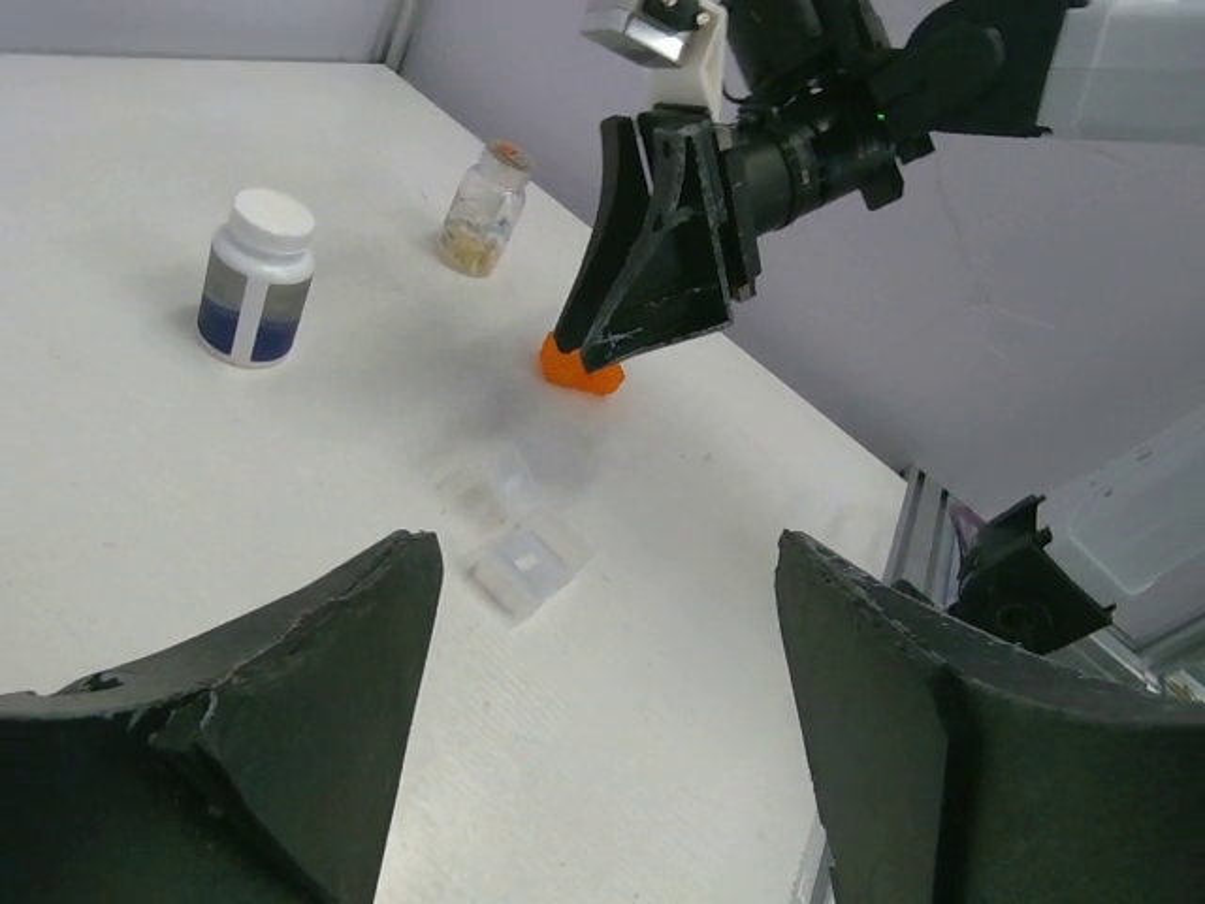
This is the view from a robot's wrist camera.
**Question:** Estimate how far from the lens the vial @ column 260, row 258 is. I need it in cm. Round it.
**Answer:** ~37 cm

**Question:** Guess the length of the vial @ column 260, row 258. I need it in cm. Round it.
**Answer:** ~9 cm

